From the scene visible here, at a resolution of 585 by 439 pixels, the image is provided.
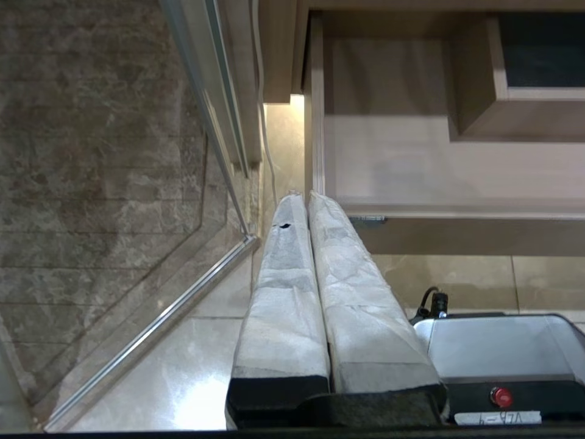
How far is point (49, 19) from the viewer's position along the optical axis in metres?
0.81

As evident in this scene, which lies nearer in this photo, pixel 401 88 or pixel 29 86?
pixel 401 88

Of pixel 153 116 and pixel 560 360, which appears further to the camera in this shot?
pixel 153 116

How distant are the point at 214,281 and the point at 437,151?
43.4 cm

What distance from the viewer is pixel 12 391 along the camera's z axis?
609 mm

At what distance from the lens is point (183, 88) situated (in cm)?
79.9

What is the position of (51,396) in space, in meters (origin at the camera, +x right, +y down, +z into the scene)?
(-0.403, 0.296, 0.626)

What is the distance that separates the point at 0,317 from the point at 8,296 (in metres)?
0.04

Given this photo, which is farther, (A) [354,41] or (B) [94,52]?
(B) [94,52]

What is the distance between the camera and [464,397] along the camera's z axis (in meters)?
0.55

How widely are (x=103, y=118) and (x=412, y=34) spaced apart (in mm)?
590

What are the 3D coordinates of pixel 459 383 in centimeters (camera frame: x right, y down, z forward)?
(23.2, 22.9, 55.9)

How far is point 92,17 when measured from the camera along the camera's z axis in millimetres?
823

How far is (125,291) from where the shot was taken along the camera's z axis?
2.258 feet

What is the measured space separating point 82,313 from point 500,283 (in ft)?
2.50

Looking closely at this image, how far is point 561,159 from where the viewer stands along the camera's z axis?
0.63 meters

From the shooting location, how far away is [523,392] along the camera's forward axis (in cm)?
56.1

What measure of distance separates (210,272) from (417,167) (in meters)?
0.39

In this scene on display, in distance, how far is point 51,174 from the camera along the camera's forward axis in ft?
2.40

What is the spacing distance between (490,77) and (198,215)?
0.52 meters

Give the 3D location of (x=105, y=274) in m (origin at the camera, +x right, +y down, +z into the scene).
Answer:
(-0.340, 0.099, 0.692)
